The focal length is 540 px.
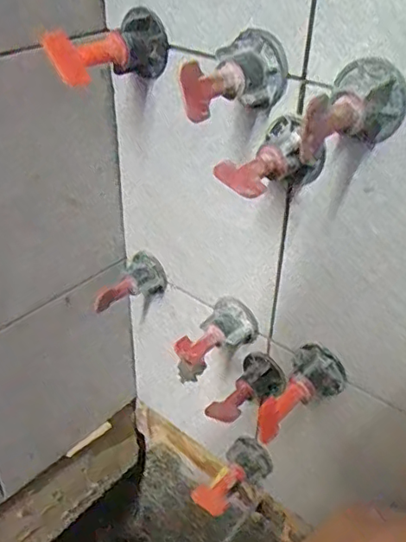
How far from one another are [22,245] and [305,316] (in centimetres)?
17.2

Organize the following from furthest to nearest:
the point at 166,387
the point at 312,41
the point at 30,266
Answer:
the point at 166,387 → the point at 30,266 → the point at 312,41

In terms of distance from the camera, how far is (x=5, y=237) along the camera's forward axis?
1.029ft

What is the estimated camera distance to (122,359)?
1.439ft

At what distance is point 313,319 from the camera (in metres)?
0.30

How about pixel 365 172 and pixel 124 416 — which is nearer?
pixel 365 172

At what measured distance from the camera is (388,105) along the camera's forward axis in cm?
21.9

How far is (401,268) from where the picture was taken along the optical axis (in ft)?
0.82

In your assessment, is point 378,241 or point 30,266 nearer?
point 378,241

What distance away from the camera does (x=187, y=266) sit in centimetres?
35.7

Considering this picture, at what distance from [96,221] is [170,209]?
0.169 ft

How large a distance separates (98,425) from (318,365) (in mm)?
227

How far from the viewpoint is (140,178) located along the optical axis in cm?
35.2

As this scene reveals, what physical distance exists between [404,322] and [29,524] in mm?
346

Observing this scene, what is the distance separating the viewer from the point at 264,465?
0.39m

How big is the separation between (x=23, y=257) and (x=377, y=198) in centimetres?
20.7

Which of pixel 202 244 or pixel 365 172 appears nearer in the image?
pixel 365 172

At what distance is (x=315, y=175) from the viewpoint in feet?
0.84

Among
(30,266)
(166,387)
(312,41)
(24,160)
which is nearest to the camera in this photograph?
(312,41)

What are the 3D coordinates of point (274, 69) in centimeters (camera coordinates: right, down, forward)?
(3.1, -8.8, 24.5)

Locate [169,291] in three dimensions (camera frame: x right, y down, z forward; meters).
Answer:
(-0.023, 0.014, 0.376)

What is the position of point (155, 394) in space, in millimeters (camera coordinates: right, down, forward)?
(-40, 103, 448)

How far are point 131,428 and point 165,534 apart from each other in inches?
7.82
